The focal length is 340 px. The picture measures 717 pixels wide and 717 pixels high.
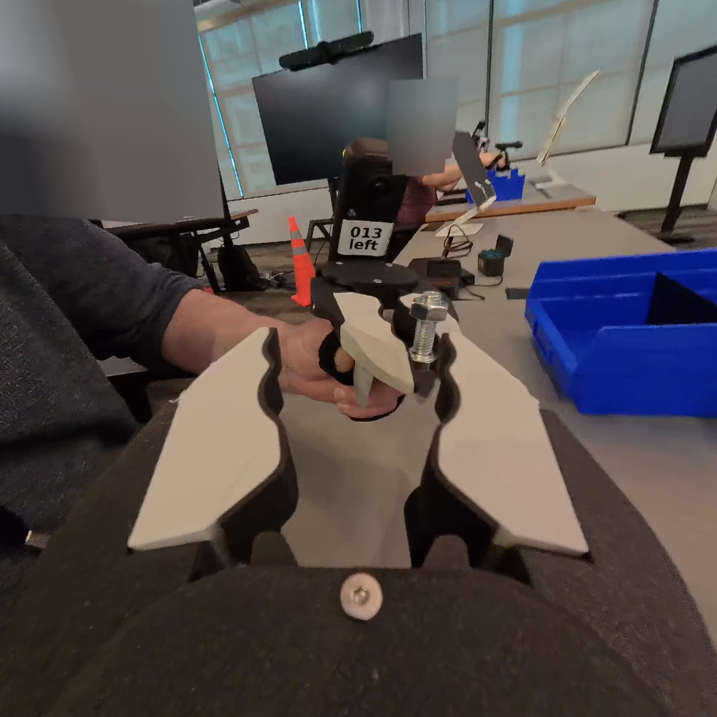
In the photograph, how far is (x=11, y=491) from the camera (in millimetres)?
215

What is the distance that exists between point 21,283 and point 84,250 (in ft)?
0.29

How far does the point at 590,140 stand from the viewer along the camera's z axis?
4.01 metres

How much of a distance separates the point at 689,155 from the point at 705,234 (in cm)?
273.9

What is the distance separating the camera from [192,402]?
0.288ft

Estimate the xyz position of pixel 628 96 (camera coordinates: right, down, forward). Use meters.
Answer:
(2.940, -2.854, 3.749)

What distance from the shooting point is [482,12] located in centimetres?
373.0

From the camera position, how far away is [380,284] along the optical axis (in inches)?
9.24

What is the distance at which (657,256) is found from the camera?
42.8 centimetres

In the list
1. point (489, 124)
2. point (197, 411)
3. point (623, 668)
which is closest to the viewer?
point (623, 668)

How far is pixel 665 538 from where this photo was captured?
229 millimetres

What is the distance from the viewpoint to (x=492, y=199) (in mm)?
1415

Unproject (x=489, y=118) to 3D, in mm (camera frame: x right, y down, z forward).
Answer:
(1582, -2915, 4166)

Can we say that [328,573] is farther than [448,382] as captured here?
No

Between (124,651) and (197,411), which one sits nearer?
(124,651)

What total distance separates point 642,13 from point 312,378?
5.49 m

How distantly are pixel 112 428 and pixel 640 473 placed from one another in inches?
17.80

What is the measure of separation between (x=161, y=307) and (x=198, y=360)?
0.07 meters

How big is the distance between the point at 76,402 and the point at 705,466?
50.5 centimetres

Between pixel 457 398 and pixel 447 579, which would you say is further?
pixel 457 398

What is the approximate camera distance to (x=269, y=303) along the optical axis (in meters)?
3.16

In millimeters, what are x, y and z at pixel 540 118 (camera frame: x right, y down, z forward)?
(2148, -2825, 4051)

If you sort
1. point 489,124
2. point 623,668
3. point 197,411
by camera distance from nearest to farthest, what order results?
point 623,668
point 197,411
point 489,124
